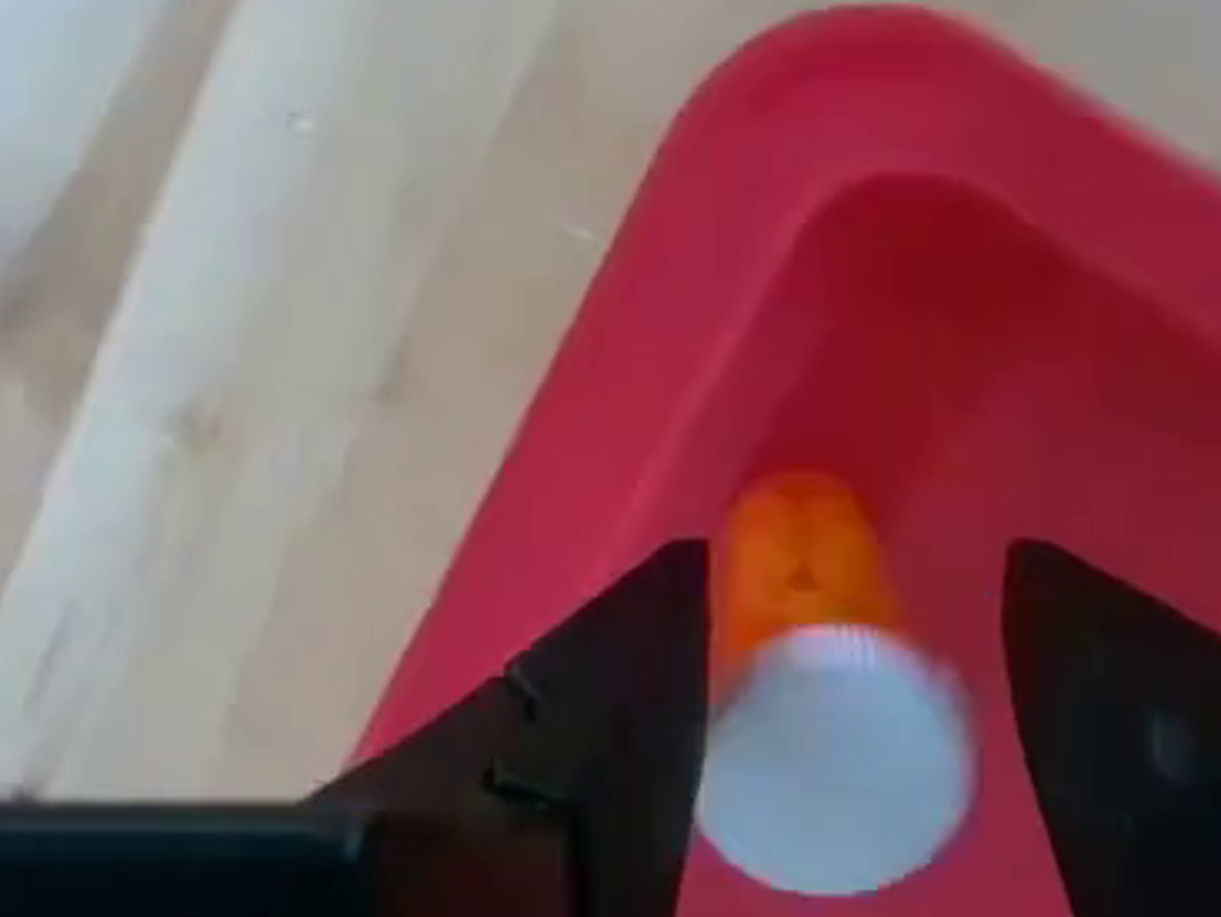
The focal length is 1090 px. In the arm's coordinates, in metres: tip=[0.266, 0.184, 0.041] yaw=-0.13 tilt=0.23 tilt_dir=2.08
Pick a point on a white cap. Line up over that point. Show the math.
White cap: pixel (839, 768)
Spot straight below the gripper: (877, 594)
Error right in the image: about -0.003 m
Error up in the image: about -0.010 m
Image right, in the arm's axes = (cos(yaw), sin(yaw)) = (cos(-0.13), sin(-0.13)) = (0.992, -0.130)
Image up, in the arm's axes = (-sin(yaw), cos(yaw)) = (0.130, 0.992)
Move = error right * image right + error up * image up = -0.003 * (0.992, -0.130) + (-0.010) * (0.130, 0.992) = (-0.004, -0.010) m
Goal = tip + move = (0.266, 0.184) + (-0.004, -0.010) = (0.262, 0.174) m
Distance to move = sqrt((-0.004)^2 + (-0.010)^2) = 0.011 m
Lined up before moving (within 0.02 m)? 0.011 < 0.02, so yes
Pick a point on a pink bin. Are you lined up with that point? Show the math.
Pink bin: pixel (1039, 211)
Spot straight below the gripper: (877, 594)
Error right in the image: about 0.019 m
Error up in the image: about 0.039 m
Image right, in the arm's axes = (cos(yaw), sin(yaw)) = (cos(-0.13), sin(-0.13)) = (0.992, -0.130)
Image up, in the arm's axes = (-sin(yaw), cos(yaw)) = (0.130, 0.992)
Move = error right * image right + error up * image up = 0.019 * (0.992, -0.130) + 0.039 * (0.130, 0.992) = (0.024, 0.036) m
Goal = tip + move = (0.266, 0.184) + (0.024, 0.036) = (0.290, 0.220) m
Distance to move = sqrt(0.024^2 + 0.036^2) = 0.043 m
Lined up (within 0.02 m)? 0.043 >= 0.02, so no
